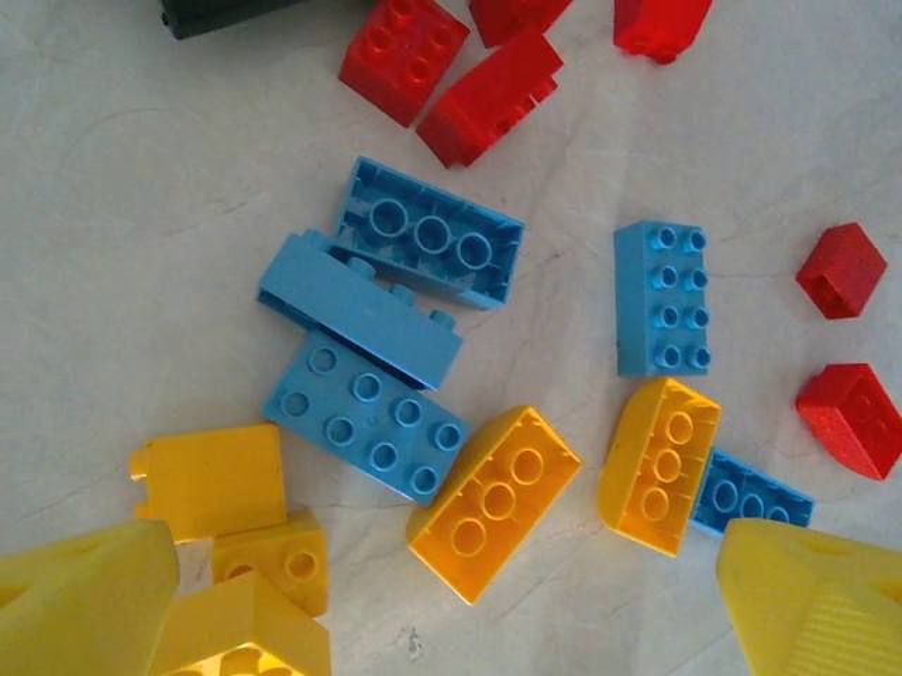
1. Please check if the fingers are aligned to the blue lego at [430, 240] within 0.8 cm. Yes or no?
no
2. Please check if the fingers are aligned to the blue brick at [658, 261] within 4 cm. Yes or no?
no
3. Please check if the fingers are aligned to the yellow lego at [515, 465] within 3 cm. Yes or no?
no
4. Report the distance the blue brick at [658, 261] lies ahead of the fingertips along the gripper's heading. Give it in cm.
14.8 cm
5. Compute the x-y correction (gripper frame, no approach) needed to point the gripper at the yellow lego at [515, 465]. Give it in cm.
right 2.5 cm / down 5.5 cm
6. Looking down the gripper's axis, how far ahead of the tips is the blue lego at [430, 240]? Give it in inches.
4.8 in
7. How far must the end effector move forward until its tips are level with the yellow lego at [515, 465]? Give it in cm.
9.0 cm
